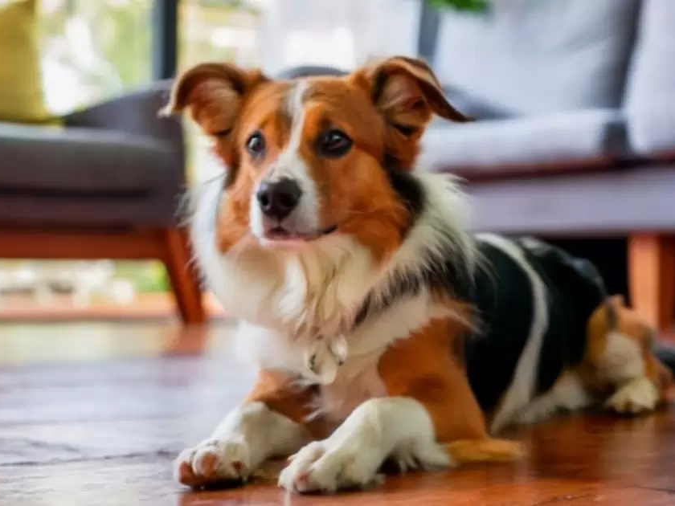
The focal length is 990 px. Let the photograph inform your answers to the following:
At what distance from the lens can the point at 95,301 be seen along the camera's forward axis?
6.13m

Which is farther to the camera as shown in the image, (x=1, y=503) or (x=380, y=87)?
(x=380, y=87)

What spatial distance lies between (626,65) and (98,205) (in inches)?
88.4

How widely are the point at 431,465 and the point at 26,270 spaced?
477cm

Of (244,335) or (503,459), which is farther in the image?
(244,335)

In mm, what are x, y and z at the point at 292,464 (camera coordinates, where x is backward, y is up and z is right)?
(-1324, -283, -61)

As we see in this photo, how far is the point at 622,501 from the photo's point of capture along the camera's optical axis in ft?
4.05

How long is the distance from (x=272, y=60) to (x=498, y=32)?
1.28 m

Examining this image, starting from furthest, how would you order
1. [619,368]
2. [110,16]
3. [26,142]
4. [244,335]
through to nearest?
[110,16], [26,142], [619,368], [244,335]

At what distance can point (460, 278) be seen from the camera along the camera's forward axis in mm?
1721

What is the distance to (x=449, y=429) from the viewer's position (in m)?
1.52

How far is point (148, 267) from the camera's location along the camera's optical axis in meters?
6.33

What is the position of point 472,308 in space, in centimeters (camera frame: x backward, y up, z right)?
(-173, -10, 23)

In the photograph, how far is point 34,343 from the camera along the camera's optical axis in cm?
357

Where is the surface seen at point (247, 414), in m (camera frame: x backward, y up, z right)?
(-1.52, -0.25, -0.14)

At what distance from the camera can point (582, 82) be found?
4.21m

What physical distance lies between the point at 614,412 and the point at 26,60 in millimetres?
2675

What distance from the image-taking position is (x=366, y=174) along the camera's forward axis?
1.68 metres

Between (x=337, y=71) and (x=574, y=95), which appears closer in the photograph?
(x=337, y=71)

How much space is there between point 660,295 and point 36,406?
8.42 ft

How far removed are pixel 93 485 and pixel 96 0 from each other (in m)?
3.95

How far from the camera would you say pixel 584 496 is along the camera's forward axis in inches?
49.8

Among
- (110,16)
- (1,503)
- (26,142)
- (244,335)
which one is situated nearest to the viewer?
(1,503)
